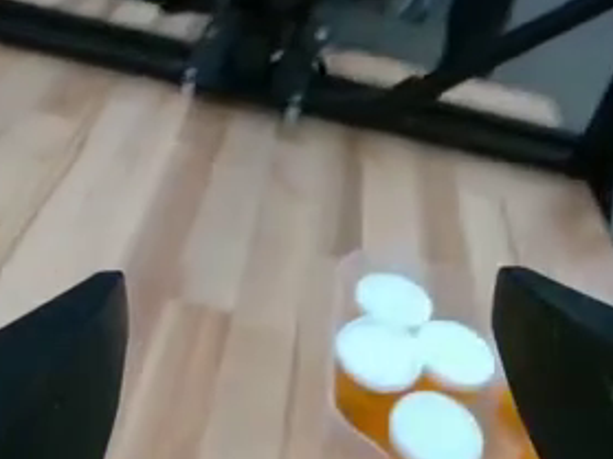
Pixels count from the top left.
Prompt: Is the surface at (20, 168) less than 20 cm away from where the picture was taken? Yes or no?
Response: no

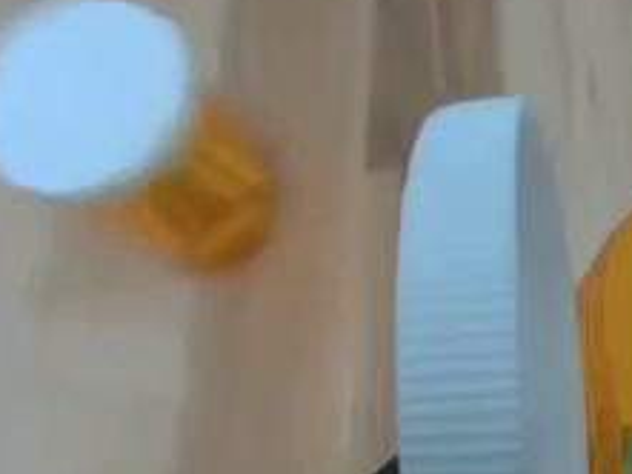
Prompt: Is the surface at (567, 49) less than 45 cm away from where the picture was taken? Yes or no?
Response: yes

